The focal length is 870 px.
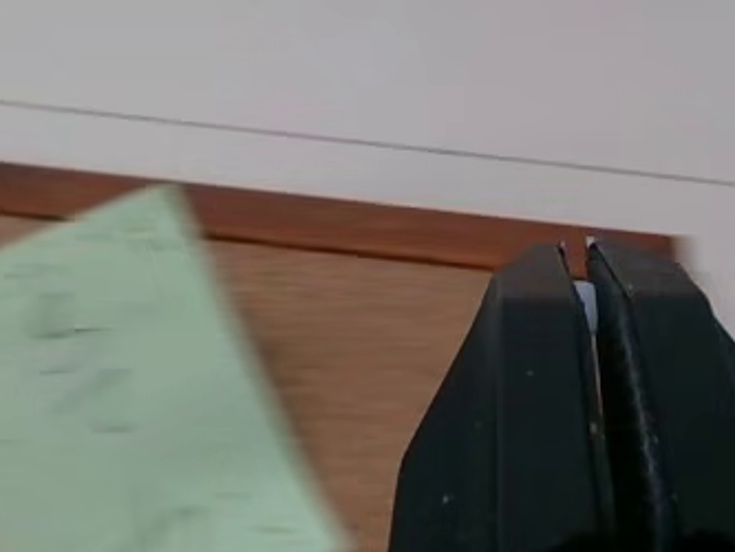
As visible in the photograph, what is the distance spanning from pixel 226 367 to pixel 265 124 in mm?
110

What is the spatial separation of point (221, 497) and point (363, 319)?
52 millimetres

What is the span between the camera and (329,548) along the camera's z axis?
160 millimetres

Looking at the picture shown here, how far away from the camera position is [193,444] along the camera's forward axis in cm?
17.7

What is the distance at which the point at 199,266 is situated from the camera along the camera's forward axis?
0.633 ft

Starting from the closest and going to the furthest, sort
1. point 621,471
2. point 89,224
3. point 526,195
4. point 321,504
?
point 621,471 < point 321,504 < point 89,224 < point 526,195

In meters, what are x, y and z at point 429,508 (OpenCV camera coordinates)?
(0.005, 0.017, 0.064)

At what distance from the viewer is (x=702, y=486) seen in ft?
0.20

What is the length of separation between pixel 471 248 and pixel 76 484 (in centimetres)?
10.0

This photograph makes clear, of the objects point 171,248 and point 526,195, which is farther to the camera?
point 526,195

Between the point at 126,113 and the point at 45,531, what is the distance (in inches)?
5.84

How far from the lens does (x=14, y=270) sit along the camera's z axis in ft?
0.61

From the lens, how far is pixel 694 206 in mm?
245

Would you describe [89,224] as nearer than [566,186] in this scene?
Yes

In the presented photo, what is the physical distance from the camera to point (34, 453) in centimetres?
17.7

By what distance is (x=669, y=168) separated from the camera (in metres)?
0.26

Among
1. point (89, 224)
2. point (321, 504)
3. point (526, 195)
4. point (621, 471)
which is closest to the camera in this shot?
point (621, 471)

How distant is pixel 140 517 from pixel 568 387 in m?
0.12

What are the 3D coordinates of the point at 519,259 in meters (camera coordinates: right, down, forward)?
(0.016, -0.002, 0.087)

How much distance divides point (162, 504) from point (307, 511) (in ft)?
0.09

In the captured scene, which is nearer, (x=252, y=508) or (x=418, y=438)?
(x=418, y=438)

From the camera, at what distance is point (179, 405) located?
182 millimetres

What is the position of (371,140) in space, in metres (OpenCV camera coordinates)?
(0.002, -0.042, 0.269)
